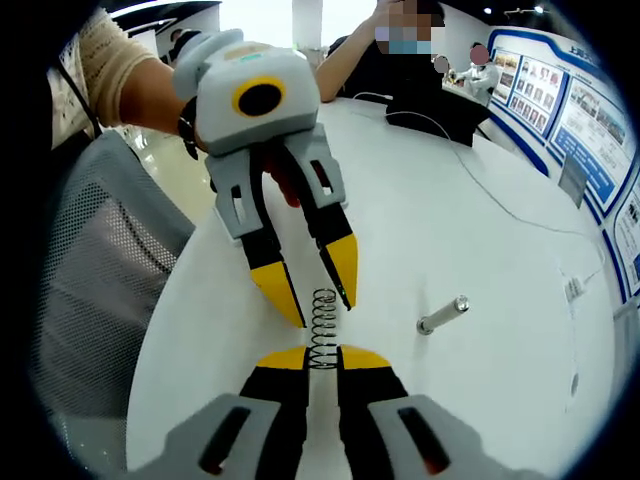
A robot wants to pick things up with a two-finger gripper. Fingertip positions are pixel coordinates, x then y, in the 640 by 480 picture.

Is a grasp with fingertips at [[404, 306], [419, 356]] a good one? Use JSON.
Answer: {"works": false, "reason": "misses"}

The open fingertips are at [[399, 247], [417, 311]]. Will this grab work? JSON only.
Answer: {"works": false, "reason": "misses"}

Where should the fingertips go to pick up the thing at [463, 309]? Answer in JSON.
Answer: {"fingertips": [[428, 284], [449, 352]]}

